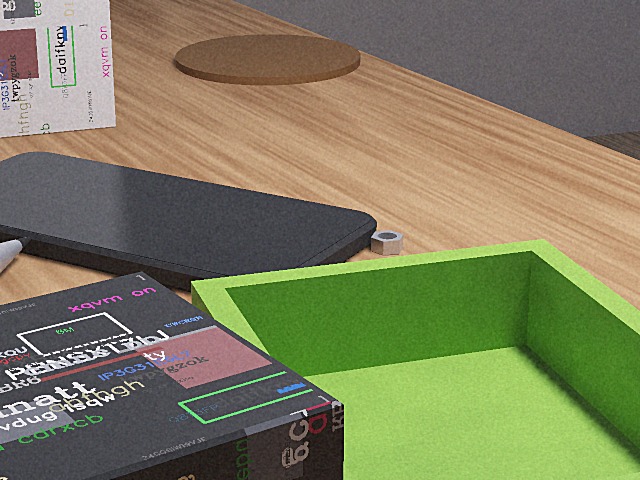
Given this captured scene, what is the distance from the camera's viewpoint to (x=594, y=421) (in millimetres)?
355

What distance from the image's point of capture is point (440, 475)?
330 mm

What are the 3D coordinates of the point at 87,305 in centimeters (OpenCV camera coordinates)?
(-4.0, 1.1, 24.8)

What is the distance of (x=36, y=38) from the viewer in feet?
1.919

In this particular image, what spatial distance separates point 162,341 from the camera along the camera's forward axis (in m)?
0.234

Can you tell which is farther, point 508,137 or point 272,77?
point 272,77

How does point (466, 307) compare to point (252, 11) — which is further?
point (252, 11)

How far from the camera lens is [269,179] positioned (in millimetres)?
544

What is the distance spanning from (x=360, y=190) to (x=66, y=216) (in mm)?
113

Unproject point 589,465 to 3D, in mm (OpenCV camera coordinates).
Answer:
(63, 53, 334)

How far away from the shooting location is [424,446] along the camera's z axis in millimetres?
343

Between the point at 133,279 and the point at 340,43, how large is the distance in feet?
1.628

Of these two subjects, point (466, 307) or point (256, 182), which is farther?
point (256, 182)

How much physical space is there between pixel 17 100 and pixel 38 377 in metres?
0.386

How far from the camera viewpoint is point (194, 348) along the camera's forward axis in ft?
0.760

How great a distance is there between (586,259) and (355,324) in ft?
0.388

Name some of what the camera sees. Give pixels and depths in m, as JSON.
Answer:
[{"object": "nut", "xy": [387, 242], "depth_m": 0.467}, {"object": "coaster", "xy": [267, 59], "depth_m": 0.708}]

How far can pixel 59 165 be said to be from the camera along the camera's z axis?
1.749 feet
